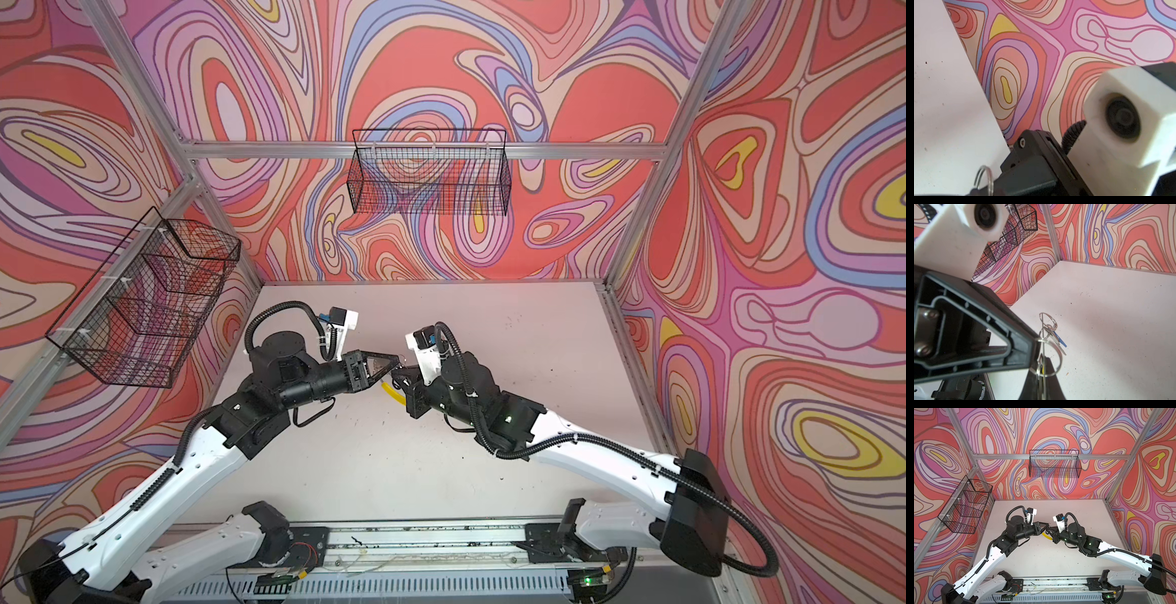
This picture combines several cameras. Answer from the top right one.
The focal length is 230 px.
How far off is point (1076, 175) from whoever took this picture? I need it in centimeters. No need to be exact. approximately 16 cm
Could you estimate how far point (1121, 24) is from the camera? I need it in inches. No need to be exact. approximately 27 in
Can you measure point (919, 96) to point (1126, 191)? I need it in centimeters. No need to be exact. approximately 46 cm
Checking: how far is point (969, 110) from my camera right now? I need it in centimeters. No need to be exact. approximately 62 cm
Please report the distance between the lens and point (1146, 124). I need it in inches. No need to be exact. approximately 4 in
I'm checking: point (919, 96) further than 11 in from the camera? yes
